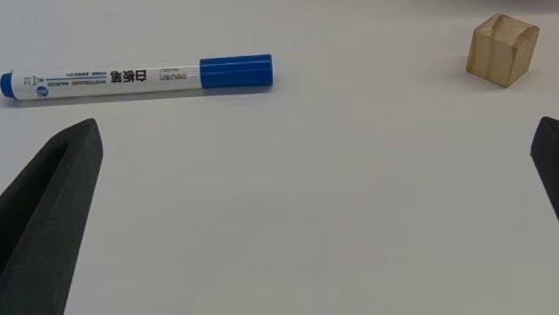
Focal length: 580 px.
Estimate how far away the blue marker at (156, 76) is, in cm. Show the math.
Real size ≈ 14.4 cm
Edge pixels: (1, 87), (272, 69)
Size in pixels = √((272 - 1)² + (87 - 69)²) = 272 px
Depth = focal length · real size / size in pixels = 580 · 14.4 / 272 = 30.7 cm
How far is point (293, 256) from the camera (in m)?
0.222
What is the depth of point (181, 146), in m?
0.275
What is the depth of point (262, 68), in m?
0.301
